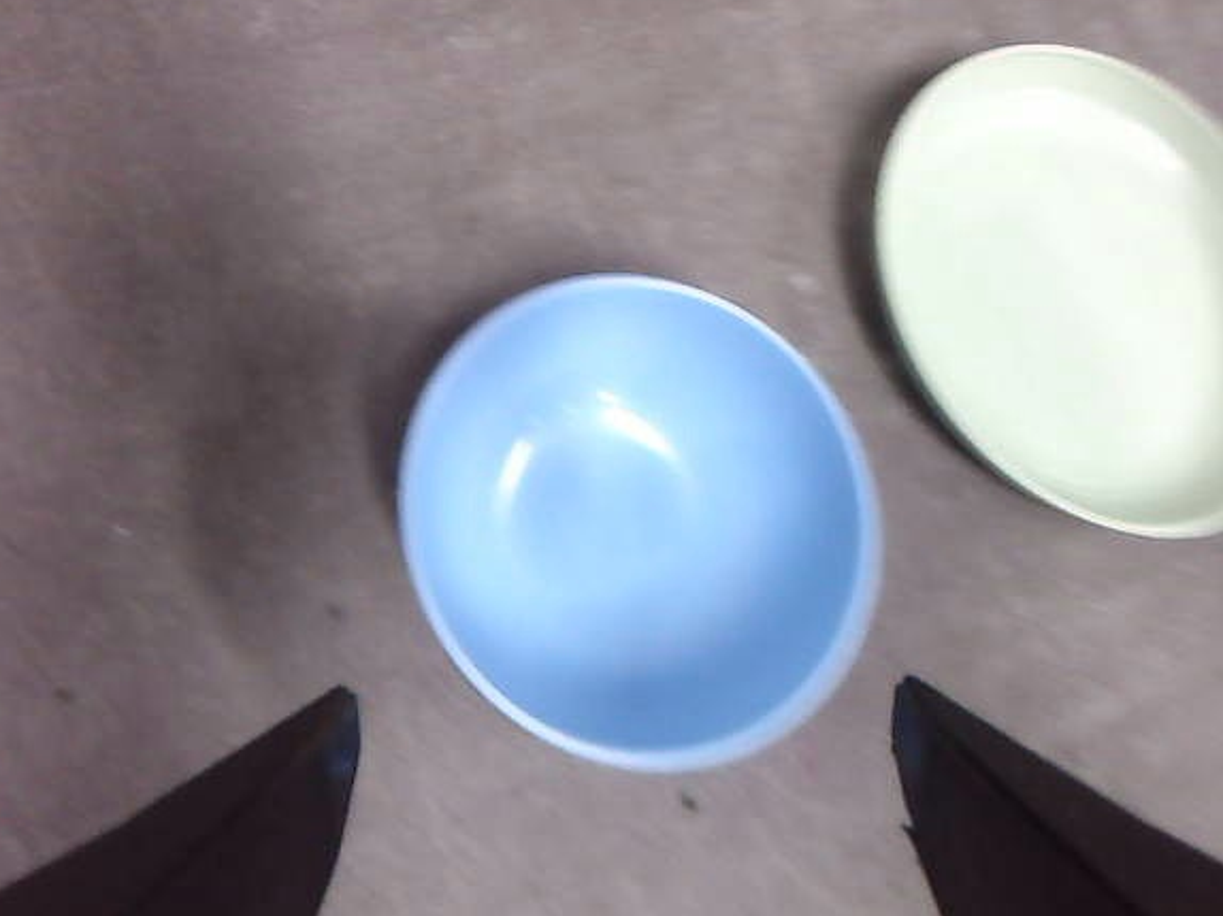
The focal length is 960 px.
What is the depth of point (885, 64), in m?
0.40
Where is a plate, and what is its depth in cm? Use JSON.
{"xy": [1096, 286], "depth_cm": 39.9}
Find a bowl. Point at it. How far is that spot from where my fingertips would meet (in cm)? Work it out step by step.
Where the fingertips would meet: at (637, 710), depth ≈ 12.3 cm
Bowl: at (640, 516), depth ≈ 31.4 cm
Forward = object depth − fingertip depth = 31.4 − 12.3 = 19.1 cm
Right of the fingertips ≈ 0.2 cm
Down from the fingertips ≈ -1.7 cm
Total distance = √(forward² + right² + down²) = √(19.1² + 0.2² + (-1.7)²) = 19.2 cm
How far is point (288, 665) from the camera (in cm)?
28.5
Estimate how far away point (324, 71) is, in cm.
33.1
